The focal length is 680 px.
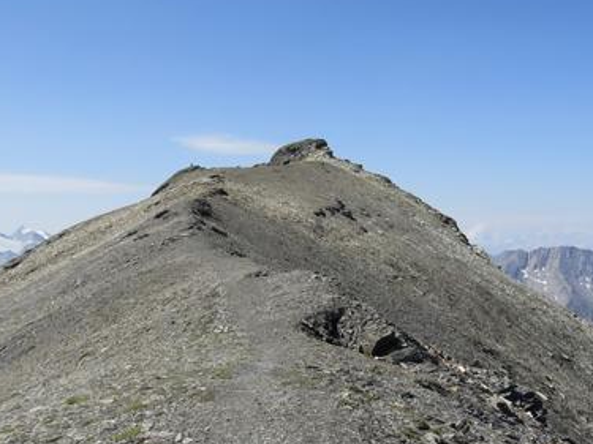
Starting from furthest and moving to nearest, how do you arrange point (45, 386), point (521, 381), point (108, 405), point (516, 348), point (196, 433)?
point (516, 348) > point (521, 381) > point (45, 386) > point (108, 405) > point (196, 433)

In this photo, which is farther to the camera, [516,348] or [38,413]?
[516,348]

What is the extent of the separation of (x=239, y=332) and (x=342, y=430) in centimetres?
1136

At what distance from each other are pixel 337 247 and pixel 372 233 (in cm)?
1134

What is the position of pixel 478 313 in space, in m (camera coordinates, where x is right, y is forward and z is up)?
(14.82, 54.86, -7.52)

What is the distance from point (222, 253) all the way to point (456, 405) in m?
23.1

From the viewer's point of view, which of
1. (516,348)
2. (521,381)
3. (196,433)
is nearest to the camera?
(196,433)

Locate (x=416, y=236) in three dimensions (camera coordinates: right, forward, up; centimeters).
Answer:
(1329, 7518, -167)

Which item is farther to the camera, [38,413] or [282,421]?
[38,413]

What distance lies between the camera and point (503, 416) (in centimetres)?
2760

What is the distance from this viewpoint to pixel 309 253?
52940mm

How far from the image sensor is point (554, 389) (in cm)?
4537

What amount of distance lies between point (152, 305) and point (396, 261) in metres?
29.0

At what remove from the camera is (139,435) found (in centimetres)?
1858

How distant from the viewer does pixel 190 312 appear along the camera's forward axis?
3277 cm

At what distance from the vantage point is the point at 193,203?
57.5m

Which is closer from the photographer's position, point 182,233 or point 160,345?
point 160,345

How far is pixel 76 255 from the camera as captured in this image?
199ft

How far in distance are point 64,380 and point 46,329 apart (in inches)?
455

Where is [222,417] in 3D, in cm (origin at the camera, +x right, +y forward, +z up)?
(-218, 1938, -575)

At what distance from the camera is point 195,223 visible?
50929 mm

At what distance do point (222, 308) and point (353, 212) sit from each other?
1769 inches

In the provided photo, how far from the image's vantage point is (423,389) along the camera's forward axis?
25.0 m
